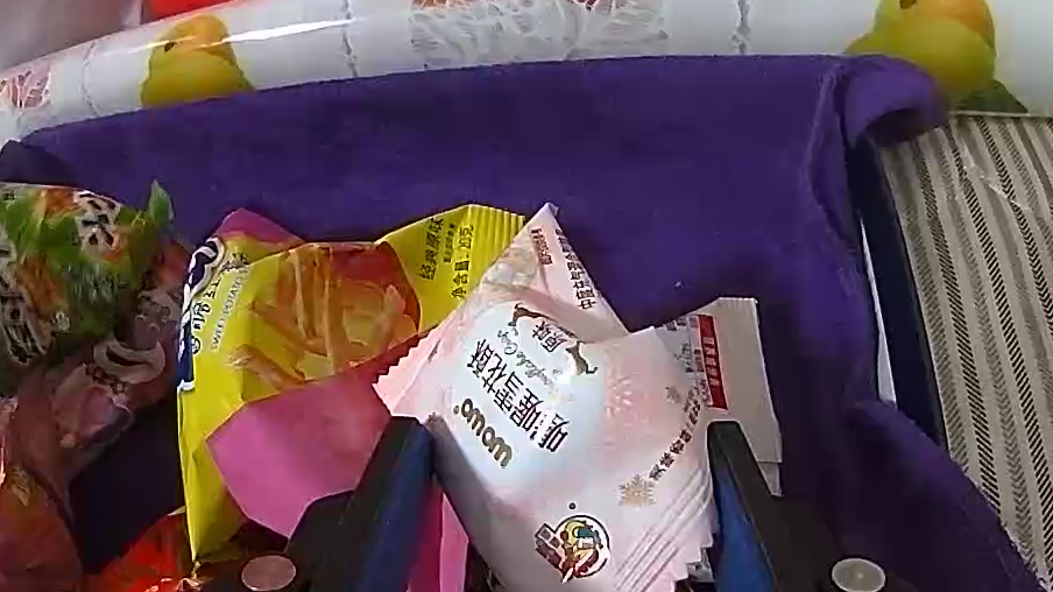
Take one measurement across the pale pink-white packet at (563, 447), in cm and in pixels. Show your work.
Real span ≈ 4.4 cm
Edges: (469, 534), (671, 349)
Span in pixels = √((671 − 469)² + (534 − 349)²) = 274 px
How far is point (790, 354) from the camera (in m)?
0.17
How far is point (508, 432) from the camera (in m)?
0.10
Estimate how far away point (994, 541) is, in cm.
10.4
